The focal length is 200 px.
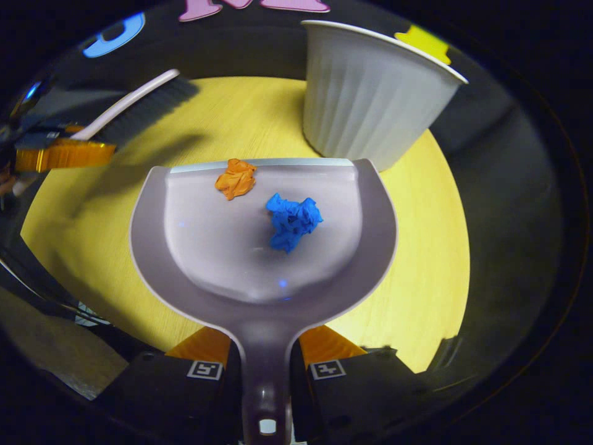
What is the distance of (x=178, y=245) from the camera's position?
14.9 cm

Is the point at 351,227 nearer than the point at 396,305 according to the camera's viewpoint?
Yes

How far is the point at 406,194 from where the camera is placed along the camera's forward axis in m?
0.283

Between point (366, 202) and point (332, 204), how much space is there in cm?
3.2

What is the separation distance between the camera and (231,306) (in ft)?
0.427

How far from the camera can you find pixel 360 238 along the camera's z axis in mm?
167

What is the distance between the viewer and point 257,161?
6.63 inches

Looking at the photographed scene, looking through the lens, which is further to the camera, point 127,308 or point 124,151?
point 124,151

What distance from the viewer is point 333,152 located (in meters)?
0.271

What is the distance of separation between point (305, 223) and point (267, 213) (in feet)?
0.110

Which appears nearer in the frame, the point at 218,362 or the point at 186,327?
the point at 218,362

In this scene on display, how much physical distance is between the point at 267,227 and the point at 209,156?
19.5 centimetres

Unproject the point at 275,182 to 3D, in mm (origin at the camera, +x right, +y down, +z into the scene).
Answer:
(-18, -42, 175)

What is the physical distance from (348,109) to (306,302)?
0.225 metres

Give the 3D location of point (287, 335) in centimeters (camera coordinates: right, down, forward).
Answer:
(-0.2, 7.5, 9.9)

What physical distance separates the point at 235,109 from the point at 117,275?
1.318ft

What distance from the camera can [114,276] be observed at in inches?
6.63

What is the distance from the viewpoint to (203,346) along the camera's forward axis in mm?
79

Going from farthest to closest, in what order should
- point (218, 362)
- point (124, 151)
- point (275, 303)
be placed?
1. point (124, 151)
2. point (275, 303)
3. point (218, 362)

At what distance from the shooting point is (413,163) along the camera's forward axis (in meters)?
0.317

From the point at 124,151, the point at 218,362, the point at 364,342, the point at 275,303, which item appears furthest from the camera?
the point at 124,151

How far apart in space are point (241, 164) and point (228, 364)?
6.52 inches

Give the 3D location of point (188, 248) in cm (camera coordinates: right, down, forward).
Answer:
(-9.2, 2.6, 15.0)
